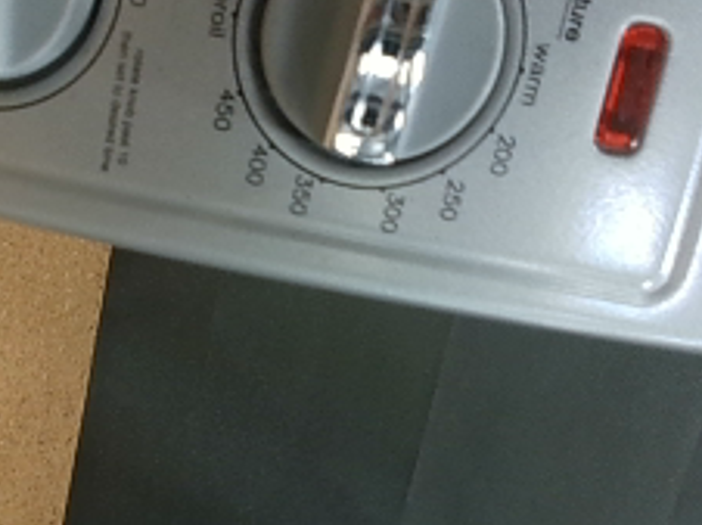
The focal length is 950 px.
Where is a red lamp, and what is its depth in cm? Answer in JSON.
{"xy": [635, 88], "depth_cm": 14.4}
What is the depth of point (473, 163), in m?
0.146
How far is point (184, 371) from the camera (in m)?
0.537
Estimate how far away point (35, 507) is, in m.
0.521
